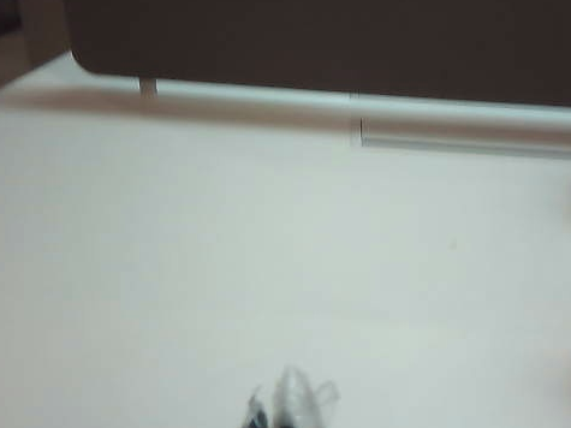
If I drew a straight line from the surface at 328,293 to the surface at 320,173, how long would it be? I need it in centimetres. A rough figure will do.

~21cm

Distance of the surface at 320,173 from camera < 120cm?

yes

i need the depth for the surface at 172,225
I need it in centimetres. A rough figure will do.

~49cm

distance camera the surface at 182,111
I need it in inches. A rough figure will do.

~30in

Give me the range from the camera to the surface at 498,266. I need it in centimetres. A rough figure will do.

~45cm

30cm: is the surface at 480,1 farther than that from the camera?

yes

